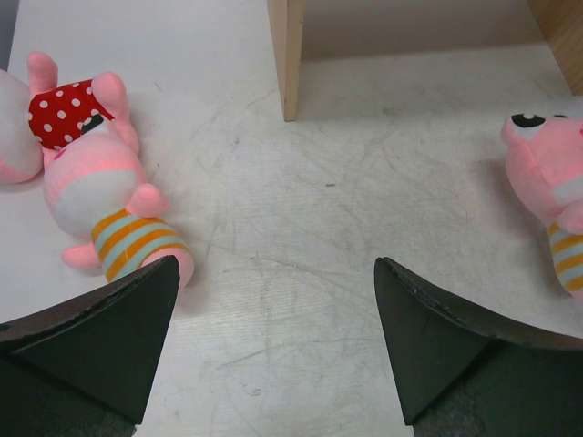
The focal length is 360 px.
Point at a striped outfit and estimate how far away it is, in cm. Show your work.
Position in the image: (126, 238)
Edges: (97, 253), (168, 225)
Size in pixels = √((168 - 97)² + (253 - 225)²) = 76 px
Physical size ≈ 6.7 cm
Depth = focal length × physical size / size in pixels = 360 × 6.7 / 76 = 31.7 cm
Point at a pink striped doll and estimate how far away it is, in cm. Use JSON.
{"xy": [545, 146], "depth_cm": 33.0}
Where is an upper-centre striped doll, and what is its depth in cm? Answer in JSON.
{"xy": [100, 198], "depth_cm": 31.1}
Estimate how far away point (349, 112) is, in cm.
44.9
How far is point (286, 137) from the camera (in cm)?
43.3
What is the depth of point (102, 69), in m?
0.464
